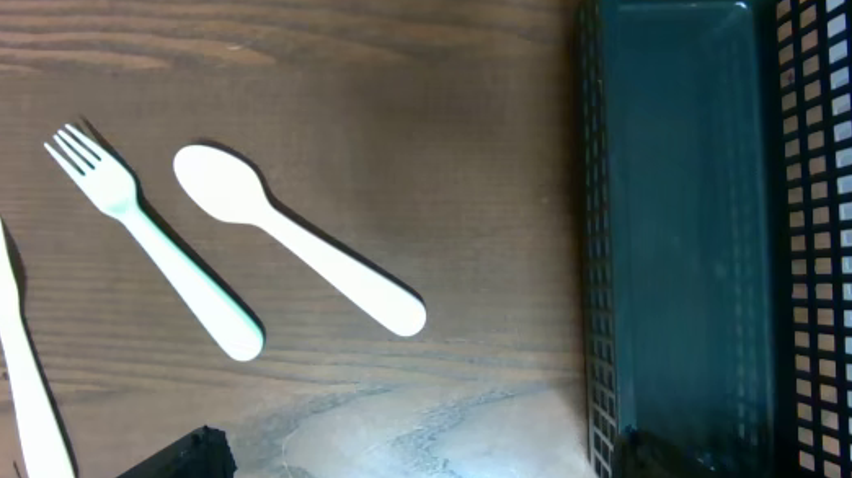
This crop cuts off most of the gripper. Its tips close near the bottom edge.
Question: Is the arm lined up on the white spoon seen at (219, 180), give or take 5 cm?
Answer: no

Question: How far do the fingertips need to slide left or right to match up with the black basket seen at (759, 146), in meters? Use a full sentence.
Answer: To line the gripper up with the black basket seen at (759, 146), it needs to move 0.189 m right.

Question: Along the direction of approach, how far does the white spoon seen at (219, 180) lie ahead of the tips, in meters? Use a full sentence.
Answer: The along-axis distance from the fingertips to the white spoon seen at (219, 180) works out to 0.213 m.

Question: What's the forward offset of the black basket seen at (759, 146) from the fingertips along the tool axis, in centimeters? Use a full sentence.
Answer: Along the gripper's pointing direction, the black basket seen at (759, 146) lies ahead of the fingertips by 21.9 cm.

